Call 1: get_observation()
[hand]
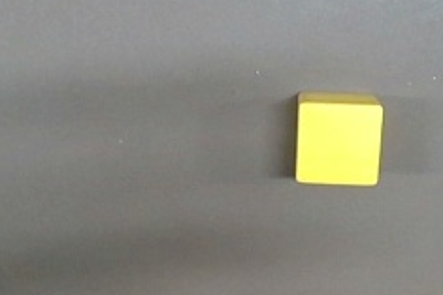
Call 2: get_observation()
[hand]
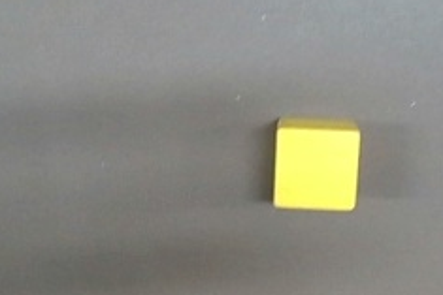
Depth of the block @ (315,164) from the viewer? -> It's about 17.8 in away.
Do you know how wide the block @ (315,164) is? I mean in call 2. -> Approximately 2.0 in.
